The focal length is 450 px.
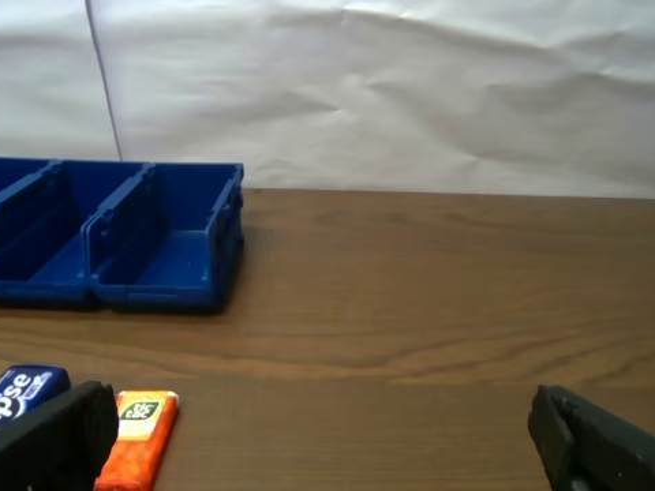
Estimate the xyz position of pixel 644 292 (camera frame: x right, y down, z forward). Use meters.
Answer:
(0.307, 0.046, 0.428)

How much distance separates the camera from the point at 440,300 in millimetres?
410

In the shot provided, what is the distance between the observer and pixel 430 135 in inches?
22.81

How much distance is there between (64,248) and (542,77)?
57.9cm

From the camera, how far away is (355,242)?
19.67 inches

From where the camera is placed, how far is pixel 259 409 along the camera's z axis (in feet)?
0.986

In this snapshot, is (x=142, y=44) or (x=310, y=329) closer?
(x=310, y=329)

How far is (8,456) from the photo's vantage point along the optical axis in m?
0.065

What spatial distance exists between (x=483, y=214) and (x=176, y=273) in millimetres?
377

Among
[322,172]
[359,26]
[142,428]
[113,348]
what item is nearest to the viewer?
[142,428]

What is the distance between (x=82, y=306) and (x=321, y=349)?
20.9cm

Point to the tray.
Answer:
(73, 233)

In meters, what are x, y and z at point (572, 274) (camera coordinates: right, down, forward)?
(0.250, 0.030, 0.454)

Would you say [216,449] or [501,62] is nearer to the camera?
[216,449]

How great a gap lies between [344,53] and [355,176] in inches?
6.14

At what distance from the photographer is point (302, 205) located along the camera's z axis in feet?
1.907

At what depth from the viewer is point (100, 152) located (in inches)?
23.40

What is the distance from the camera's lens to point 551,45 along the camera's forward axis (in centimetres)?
52.2
